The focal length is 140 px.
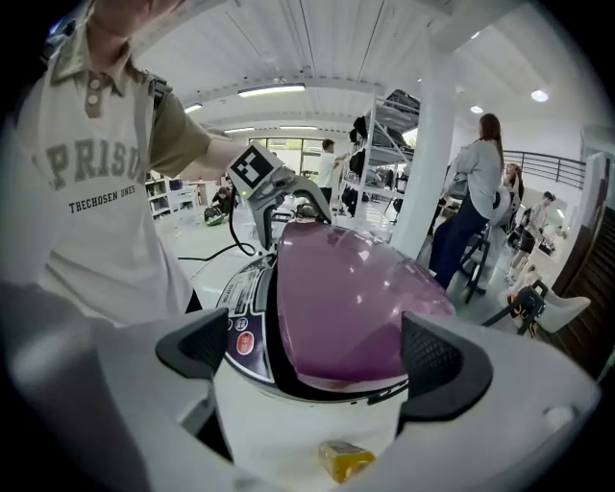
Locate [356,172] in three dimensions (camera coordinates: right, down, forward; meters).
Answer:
(0.452, -0.697, 1.329)

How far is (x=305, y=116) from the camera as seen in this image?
348.3 centimetres

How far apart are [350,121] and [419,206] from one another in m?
3.89

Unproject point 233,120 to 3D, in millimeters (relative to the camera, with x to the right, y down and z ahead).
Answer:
(-2544, -3981, 3554)

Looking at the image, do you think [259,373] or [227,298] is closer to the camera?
[259,373]

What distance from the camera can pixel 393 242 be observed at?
1.39 meters

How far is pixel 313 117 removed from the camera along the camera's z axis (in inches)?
136.05

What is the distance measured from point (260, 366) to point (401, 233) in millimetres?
1476

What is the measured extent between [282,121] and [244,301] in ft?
17.44

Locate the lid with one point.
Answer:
(351, 298)

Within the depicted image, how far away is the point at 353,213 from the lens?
145.6cm

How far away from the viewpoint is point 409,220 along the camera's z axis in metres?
1.14

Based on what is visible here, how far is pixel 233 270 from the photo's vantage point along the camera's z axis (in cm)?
162.5

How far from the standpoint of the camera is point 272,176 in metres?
0.22

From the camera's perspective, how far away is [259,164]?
0.20 meters

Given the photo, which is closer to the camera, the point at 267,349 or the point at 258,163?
the point at 267,349

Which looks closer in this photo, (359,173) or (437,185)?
(437,185)

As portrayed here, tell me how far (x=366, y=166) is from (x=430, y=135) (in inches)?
24.10
